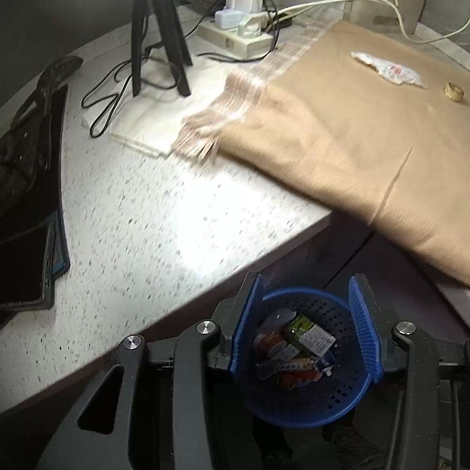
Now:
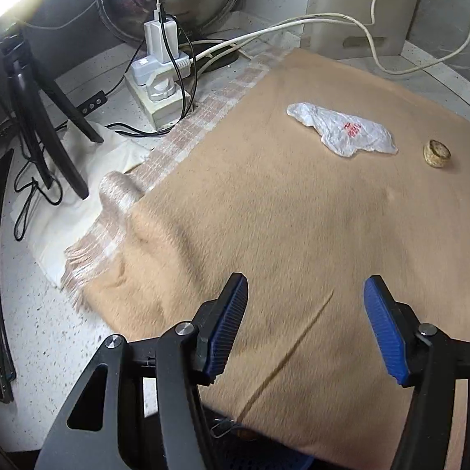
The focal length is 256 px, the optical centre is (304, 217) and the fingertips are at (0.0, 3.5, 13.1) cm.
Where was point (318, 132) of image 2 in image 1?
[375, 68]
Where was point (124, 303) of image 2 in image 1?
[267, 137]
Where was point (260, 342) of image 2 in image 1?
[377, 166]
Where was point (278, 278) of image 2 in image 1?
[376, 135]
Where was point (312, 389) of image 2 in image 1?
[420, 193]
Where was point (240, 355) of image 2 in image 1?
[367, 171]
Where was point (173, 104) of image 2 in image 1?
[263, 41]
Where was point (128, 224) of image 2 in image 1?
[261, 94]
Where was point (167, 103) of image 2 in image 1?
[258, 39]
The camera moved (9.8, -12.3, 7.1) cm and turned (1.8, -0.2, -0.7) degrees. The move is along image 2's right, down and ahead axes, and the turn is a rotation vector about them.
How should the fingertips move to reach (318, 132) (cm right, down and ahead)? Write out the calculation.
In image 1: (375, 68)
Lens distortion: too large to triangulate
Depth by eye ≈ 27.4 cm
Right of the camera ≈ 1.6 cm
Down from the camera ≈ -9.5 cm
Offset = (right, down, depth) − fingertips = (1.6, -9.5, 27.4) − (0.0, 3.5, 13.1) = (1.6, -13.0, 14.3) cm
If I closed now, would that point be between the fingertips? no
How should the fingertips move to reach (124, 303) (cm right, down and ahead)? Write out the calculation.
In image 1: (267, 137)
Lens distortion: too large to triangulate
Depth by eye ≈ 14.0 cm
Right of the camera ≈ -12.7 cm
Down from the camera ≈ 6.0 cm
Offset = (right, down, depth) − fingertips = (-12.7, 6.0, 14.0) − (0.0, 3.5, 13.1) = (-12.7, 2.5, 0.9) cm
If I closed now, would that point be between the fingertips? no
